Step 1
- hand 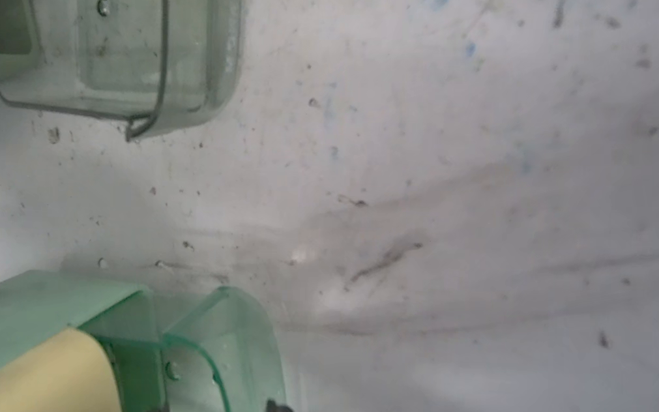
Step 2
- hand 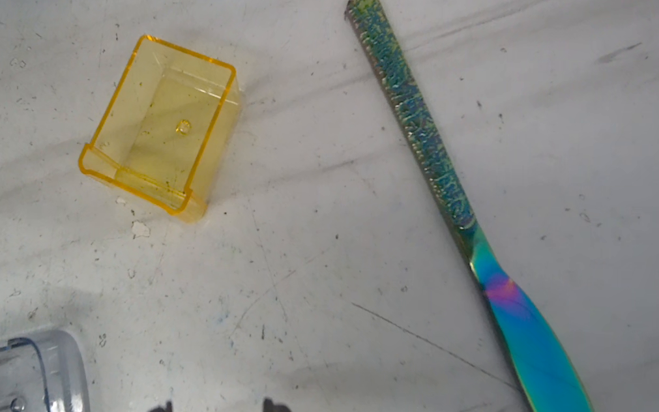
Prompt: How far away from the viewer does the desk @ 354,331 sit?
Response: The desk @ 354,331 sits about 0.189 meters away.

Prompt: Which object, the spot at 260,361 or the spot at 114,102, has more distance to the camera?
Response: The spot at 260,361 sits farther back.

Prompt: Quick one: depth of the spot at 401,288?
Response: Roughly 0.193 meters.

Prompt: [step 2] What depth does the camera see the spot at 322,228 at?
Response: The spot at 322,228 sits about 0.193 meters away.

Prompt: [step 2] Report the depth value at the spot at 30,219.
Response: That's 0.181 meters.

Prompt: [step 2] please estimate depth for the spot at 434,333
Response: I'd say 0.192 meters.

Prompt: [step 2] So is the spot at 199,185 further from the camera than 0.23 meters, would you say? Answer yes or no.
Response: no

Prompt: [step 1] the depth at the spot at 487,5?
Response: Close to 0.089 meters.

